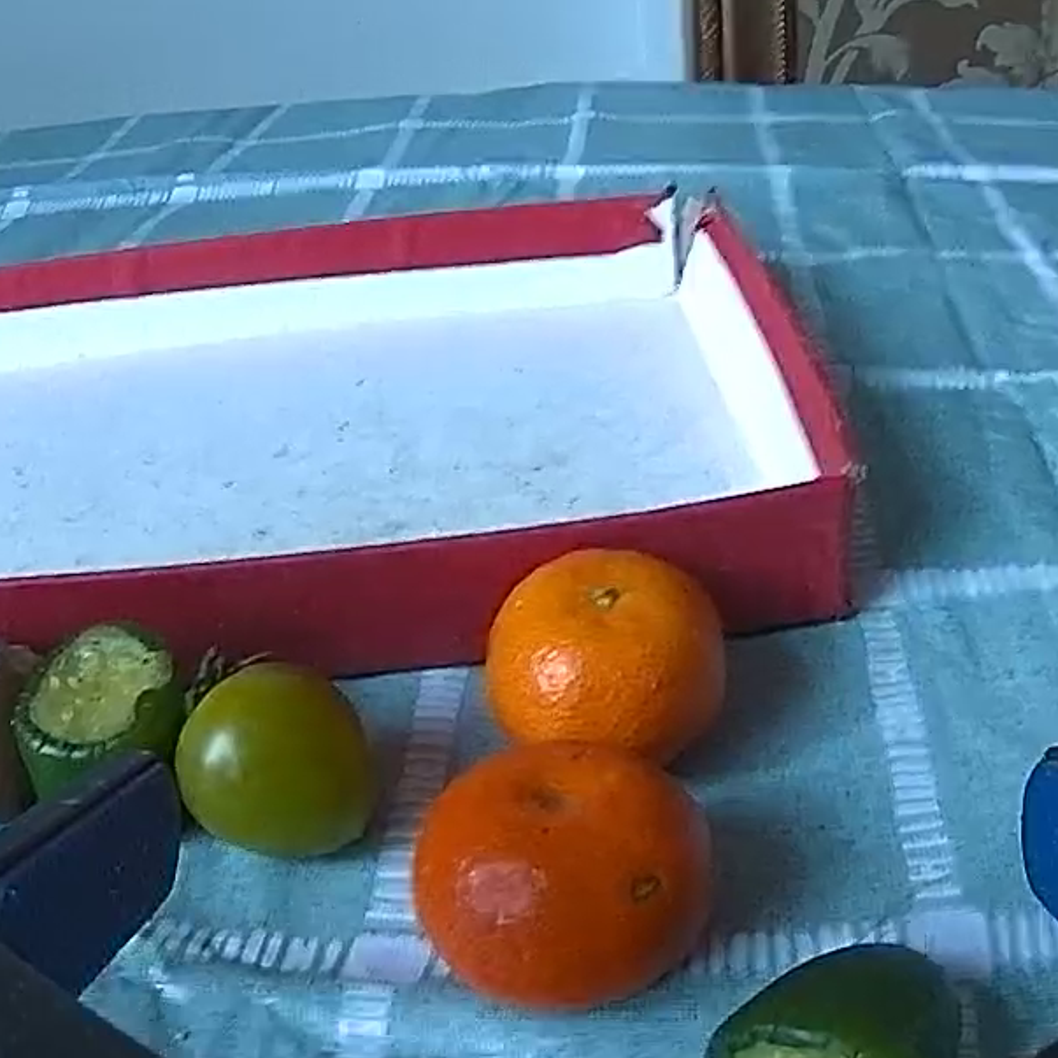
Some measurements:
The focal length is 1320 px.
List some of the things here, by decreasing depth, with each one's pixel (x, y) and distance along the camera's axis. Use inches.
- green cucumber piece: [106, 693]; 8.6 in
- green tomato: [274, 760]; 8.3 in

